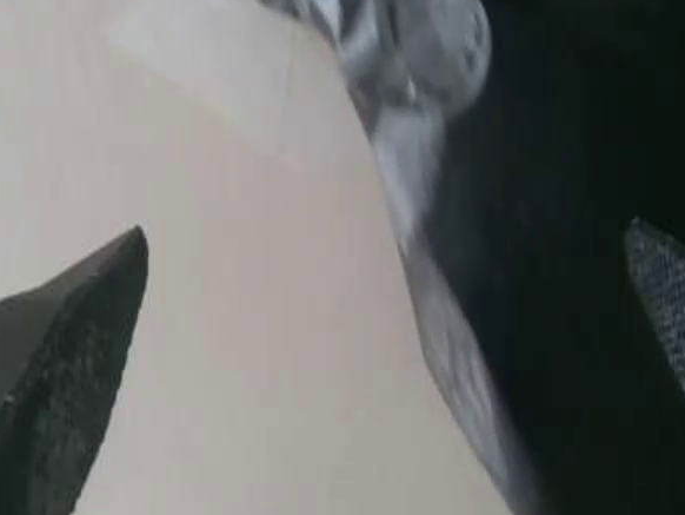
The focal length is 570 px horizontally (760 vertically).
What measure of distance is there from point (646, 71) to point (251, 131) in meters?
0.177

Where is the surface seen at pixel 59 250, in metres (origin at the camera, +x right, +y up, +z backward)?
(-0.191, 0.004, -0.381)

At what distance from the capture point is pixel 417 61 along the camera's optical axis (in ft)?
0.541

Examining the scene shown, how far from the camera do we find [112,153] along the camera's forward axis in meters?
0.315

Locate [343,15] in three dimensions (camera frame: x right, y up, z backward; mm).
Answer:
(0, 55, -169)

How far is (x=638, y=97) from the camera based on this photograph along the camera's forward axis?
14.7 centimetres

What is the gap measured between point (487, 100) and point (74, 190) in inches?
10.90

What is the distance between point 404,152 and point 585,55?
54 mm

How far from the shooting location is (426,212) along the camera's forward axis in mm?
176

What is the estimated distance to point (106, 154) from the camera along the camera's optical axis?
1.044 ft

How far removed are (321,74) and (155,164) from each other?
0.382 feet

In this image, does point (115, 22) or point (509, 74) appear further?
point (115, 22)

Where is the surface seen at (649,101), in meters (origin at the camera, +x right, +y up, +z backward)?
(0.079, 0.030, -0.146)

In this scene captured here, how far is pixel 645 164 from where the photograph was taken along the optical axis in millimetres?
151

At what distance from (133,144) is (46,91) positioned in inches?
2.10

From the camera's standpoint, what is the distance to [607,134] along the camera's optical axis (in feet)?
0.497

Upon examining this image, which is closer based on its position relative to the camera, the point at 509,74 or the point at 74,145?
the point at 509,74

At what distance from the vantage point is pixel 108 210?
343 mm

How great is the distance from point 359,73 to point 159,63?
137 millimetres

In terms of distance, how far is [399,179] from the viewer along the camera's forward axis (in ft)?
0.578
